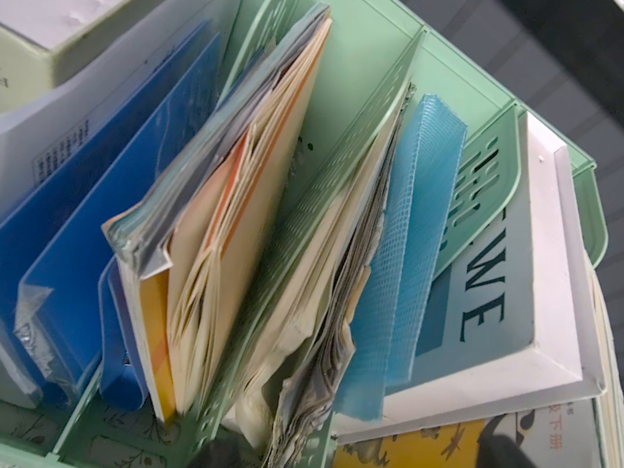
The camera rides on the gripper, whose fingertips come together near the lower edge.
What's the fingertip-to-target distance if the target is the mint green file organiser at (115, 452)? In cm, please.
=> about 29.5 centimetres
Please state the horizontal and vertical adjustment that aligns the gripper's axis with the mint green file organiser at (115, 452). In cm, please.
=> left by 17.8 centimetres and down by 19.1 centimetres
